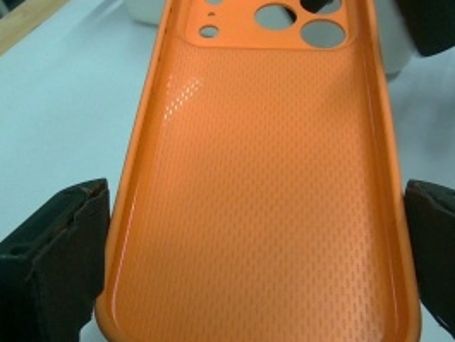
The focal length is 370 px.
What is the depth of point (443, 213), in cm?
7.5
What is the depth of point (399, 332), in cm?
8.2
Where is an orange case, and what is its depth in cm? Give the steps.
Pixel: (261, 284)
Edges: (122, 181), (399, 181)
Apparent size = 399 - 122 = 277 px
Real size ~ 7.0 cm
Distance = focal length * real size / apparent size = 370 * 7.0 / 277 = 9.4 cm
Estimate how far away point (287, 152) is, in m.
0.107
